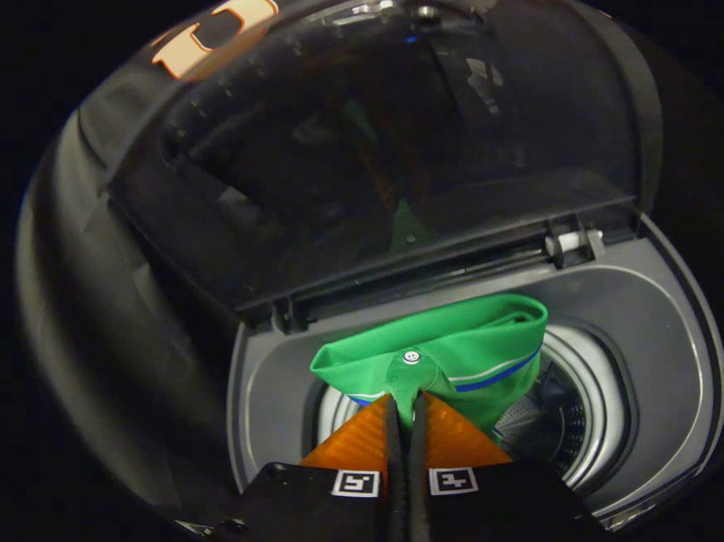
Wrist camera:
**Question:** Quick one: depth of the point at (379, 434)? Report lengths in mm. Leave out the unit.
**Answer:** 91

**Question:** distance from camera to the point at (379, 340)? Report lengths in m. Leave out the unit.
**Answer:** 0.162

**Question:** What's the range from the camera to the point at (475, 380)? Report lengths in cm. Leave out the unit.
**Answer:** 12.5

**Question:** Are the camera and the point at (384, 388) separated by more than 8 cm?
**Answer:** Yes

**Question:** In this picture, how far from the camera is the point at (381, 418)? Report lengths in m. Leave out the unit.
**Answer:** 0.106

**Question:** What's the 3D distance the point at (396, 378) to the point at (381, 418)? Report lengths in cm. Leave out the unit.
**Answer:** 3.0

